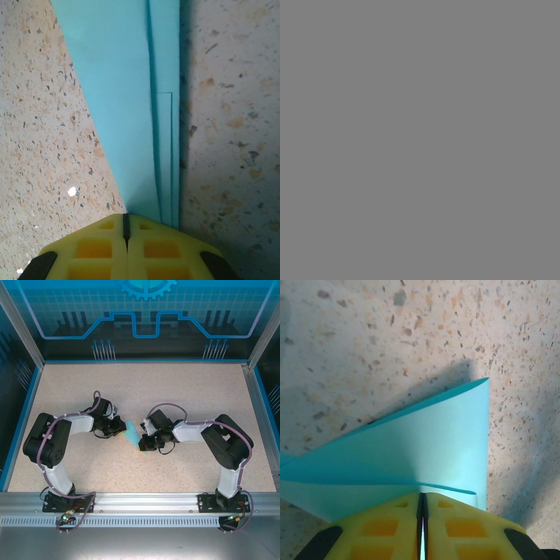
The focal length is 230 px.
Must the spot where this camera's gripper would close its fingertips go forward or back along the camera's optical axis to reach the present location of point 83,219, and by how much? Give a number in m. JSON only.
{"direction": "forward", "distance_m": 0.021}

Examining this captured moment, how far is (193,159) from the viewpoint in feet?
0.24

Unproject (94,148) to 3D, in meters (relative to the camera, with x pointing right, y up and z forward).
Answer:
(-0.020, -0.004, 0.098)

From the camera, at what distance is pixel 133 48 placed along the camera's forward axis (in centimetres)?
7.4

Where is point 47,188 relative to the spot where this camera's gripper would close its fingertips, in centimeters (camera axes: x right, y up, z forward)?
(-4.9, 0.7, 3.7)

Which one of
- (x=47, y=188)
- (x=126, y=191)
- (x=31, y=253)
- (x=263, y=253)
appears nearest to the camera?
(x=263, y=253)

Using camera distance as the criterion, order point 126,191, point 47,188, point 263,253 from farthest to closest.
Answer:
point 47,188 > point 126,191 > point 263,253

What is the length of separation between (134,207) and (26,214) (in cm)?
10.3

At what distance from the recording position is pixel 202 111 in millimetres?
68

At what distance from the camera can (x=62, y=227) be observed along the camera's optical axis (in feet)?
0.42

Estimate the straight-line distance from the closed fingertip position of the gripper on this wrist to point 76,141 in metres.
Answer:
0.04

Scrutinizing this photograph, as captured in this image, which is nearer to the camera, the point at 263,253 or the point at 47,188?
the point at 263,253

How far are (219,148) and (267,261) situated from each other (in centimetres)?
3.4

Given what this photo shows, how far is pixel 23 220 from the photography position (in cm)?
15.7

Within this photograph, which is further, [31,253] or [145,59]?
[31,253]

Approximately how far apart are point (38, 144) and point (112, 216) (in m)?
0.07

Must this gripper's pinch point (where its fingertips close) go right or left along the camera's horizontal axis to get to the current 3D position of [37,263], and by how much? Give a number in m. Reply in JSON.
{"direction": "left", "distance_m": 0.021}

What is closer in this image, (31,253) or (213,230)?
(213,230)

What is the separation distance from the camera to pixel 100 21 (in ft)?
0.26

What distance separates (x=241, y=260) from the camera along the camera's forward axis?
0.07 m

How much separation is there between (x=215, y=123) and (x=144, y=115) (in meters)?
0.02

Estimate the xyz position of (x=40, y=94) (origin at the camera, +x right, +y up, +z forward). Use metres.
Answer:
(-0.052, 0.024, 0.115)

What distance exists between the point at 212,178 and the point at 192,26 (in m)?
0.04

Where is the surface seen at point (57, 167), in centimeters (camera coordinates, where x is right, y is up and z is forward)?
(-4.4, -1.5, 11.9)

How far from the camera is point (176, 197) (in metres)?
0.08

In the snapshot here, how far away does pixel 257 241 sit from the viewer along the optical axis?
66 millimetres
